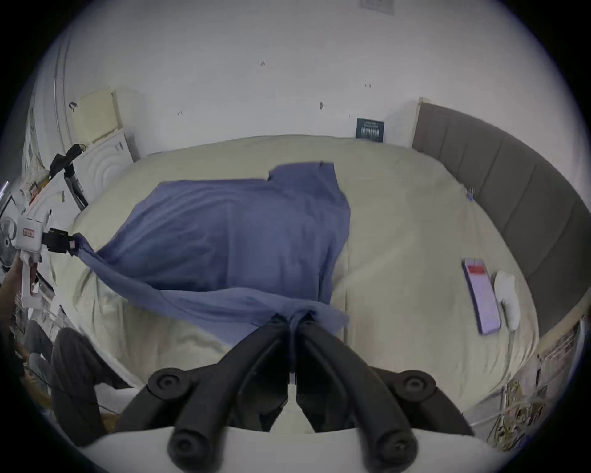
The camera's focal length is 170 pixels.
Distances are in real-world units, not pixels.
How far does the spot at pixel (166, 188) sit from the spot at pixel (169, 223)?
=> ~9.2 inches
Depth difference? the spot at pixel (166, 188) vs. the spot at pixel (429, 231).
=> ~6.0 inches
How far is the spot at pixel (200, 208) from where the picture was taken?
=> ~14.8 inches
How long would a straight line from the spot at pixel (200, 208) to the spot at pixel (429, 231) be?
=> ~20.7 inches
The spot at pixel (252, 171) or the spot at pixel (380, 182): which one is farther away from the camera?
=> The spot at pixel (252, 171)
Tell me the distance from the viewpoint to the spot at pixel (169, 223).
=> ~13.1 inches
